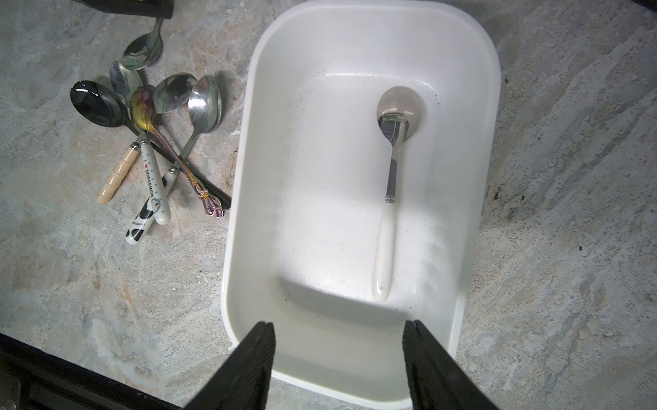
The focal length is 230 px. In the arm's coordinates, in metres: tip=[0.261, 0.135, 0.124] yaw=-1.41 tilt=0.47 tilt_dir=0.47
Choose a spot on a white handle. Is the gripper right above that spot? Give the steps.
White handle: pixel (382, 278)
Going straight down, the gripper lands at: (353, 258)
Offset right in the image ≈ 0.025 m
Offset up in the image ≈ -0.012 m
Image right, in the arm's axes = (cos(yaw), sin(yaw)) = (cos(-1.41), sin(-1.41)) = (0.160, -0.987)
Image up, in the arm's axes = (-sin(yaw), cos(yaw)) = (0.987, 0.160)
Move = offset right × image right + offset up × image up = 0.025 × (0.160, -0.987) + (-0.012) × (0.987, 0.160) = (-0.008, -0.027) m
New position = tip + move = (0.261, 0.135) + (-0.008, -0.027) = (0.253, 0.108) m
Length of the move = √((-0.008)² + (-0.027)²) = 0.028 m
Lined up (within 0.02 m)? 0.028 ≥ 0.02, so no
